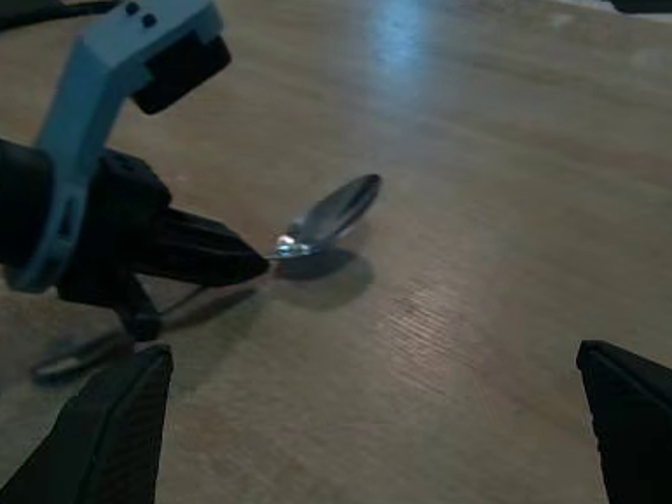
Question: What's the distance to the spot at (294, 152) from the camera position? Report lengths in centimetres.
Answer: ~43.2 cm

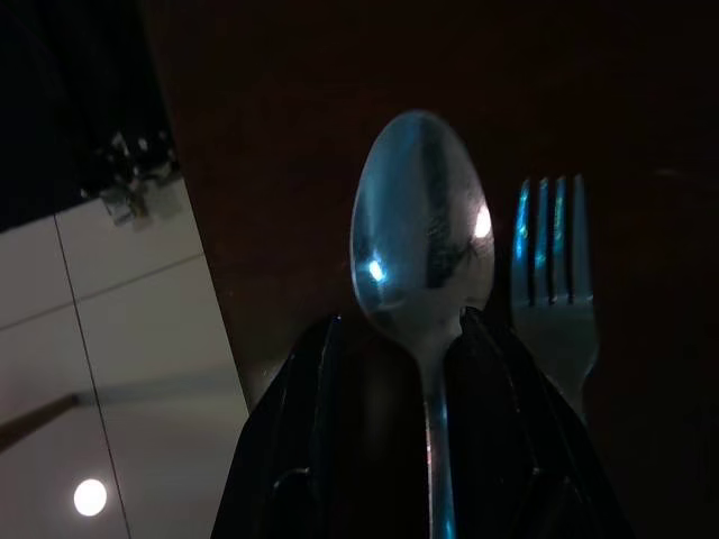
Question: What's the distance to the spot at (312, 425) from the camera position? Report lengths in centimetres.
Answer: ~7.2 cm

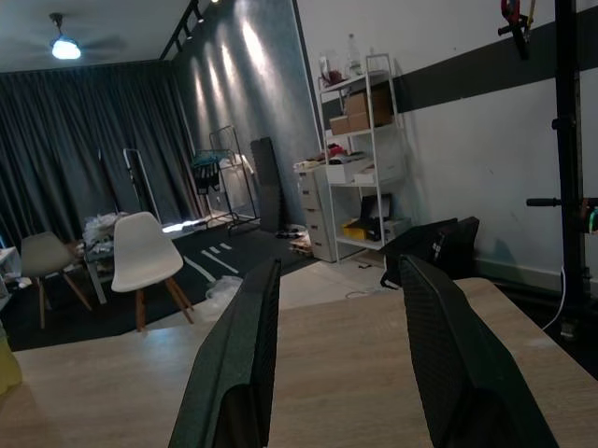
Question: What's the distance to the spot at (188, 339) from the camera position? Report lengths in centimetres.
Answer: ~61.6 cm

